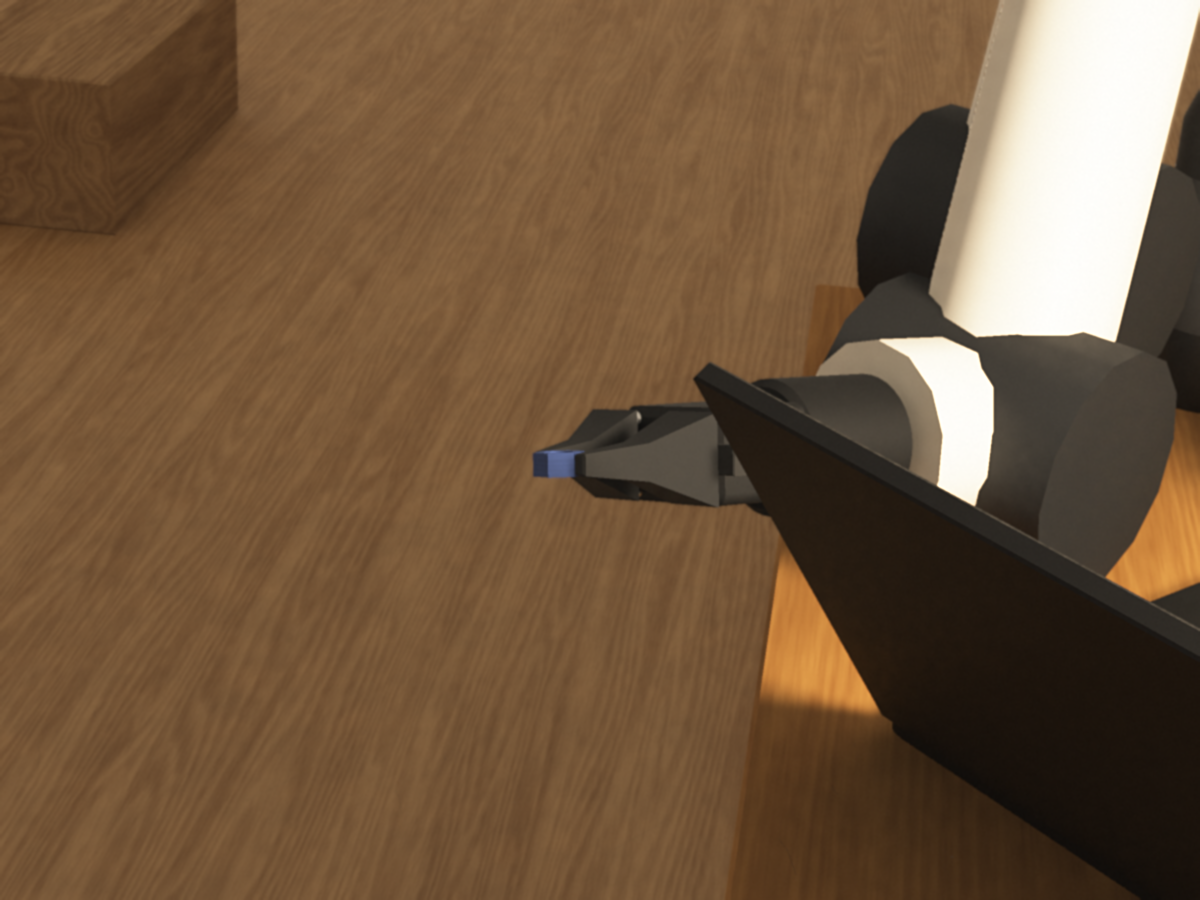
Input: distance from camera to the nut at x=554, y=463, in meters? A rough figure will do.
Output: 0.8
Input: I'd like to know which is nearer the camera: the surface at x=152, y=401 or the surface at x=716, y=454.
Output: surface at x=716, y=454
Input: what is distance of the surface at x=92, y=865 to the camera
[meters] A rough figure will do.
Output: 2.0
